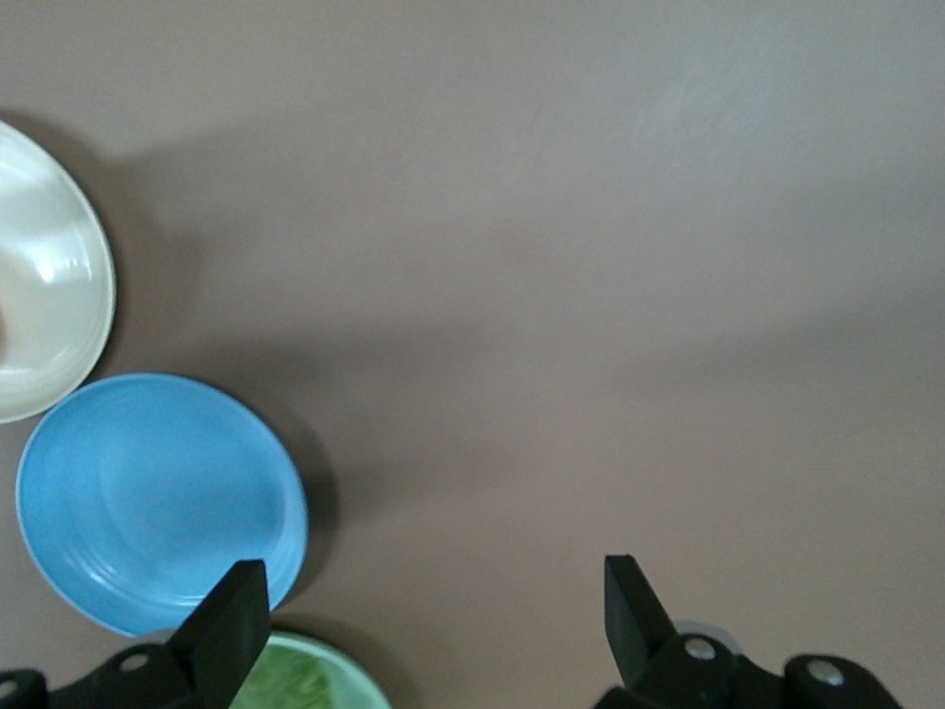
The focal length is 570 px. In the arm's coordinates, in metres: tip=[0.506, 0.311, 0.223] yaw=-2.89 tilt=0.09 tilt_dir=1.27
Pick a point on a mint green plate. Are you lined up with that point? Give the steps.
Mint green plate: pixel (300, 672)
Spot straight below the gripper: (472, 381)
Error right in the picture ≈ -0.128 m
Error up in the picture ≈ -0.212 m
Picture right, in the arm's axes = (cos(yaw), sin(yaw)) = (cos(-2.89), sin(-2.89)) = (-0.969, -0.249)
Picture up, in the arm's axes = (-sin(yaw), cos(yaw)) = (0.249, -0.969)
Move = error right × picture right + error up × picture up = -0.128 × (-0.969, -0.249) + (-0.212) × (0.249, -0.969) = (0.071, 0.237) m
New position = tip + move = (0.506, 0.311) + (0.071, 0.237) = (0.577, 0.548) m
Distance to move = √(0.071² + 0.237²) = 0.247 m
Lined up (within 0.02 m)? 0.247 ≥ 0.02, so no
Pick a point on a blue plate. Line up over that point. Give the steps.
Blue plate: pixel (152, 483)
Spot straight below the gripper: (472, 381)
Error right in the picture ≈ -0.226 m
Error up in the picture ≈ -0.071 m
Picture right, in the arm's axes = (cos(yaw), sin(yaw)) = (cos(-2.89), sin(-2.89)) = (-0.969, -0.249)
Picture up, in the arm's axes = (-sin(yaw), cos(yaw)) = (0.249, -0.969)
Move = error right × picture right + error up × picture up = -0.226 × (-0.969, -0.249) + (-0.071) × (0.249, -0.969) = (0.201, 0.125) m
New position = tip + move = (0.506, 0.311) + (0.201, 0.125) = (0.707, 0.436) m
Distance to move = √(0.201² + 0.125²) = 0.237 m
Lined up before moving (within 0.02 m)? 0.237 ≥ 0.02, so no
